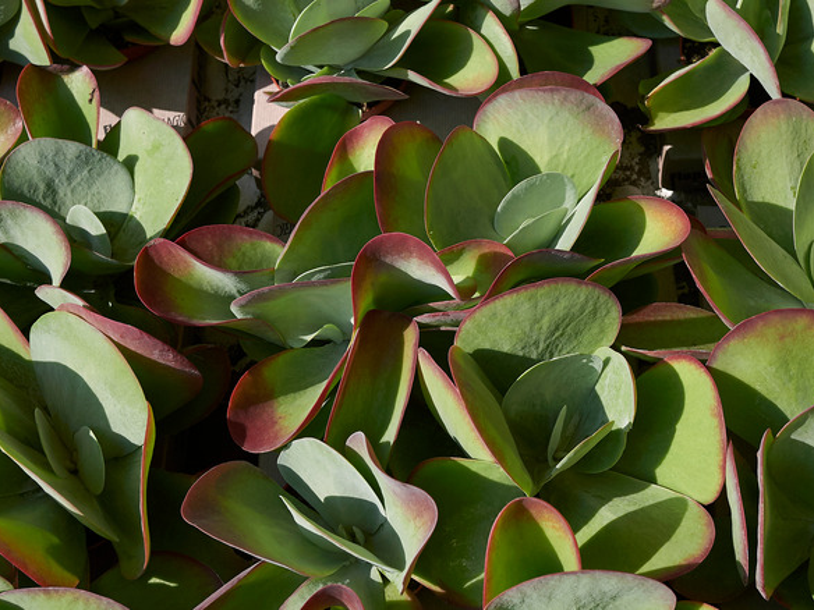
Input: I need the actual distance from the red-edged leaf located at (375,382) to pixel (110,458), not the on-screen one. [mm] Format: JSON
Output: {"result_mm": 178}
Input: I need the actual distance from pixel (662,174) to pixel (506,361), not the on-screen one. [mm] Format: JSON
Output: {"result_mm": 328}
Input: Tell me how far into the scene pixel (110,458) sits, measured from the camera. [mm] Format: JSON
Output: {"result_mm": 943}
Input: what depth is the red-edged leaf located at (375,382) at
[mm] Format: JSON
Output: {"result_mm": 933}
